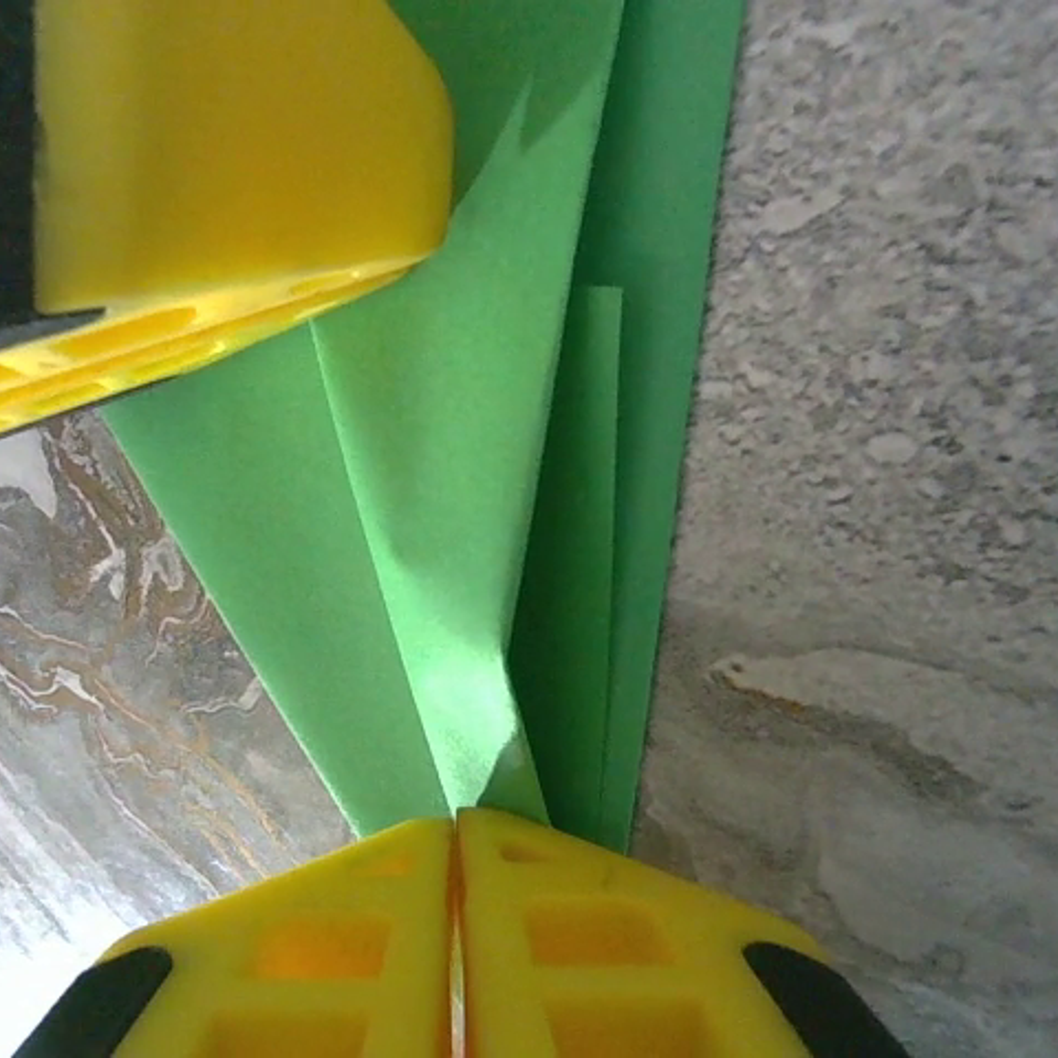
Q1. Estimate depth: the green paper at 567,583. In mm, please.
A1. approx. 81 millimetres

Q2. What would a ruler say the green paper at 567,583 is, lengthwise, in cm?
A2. approx. 5.1 centimetres

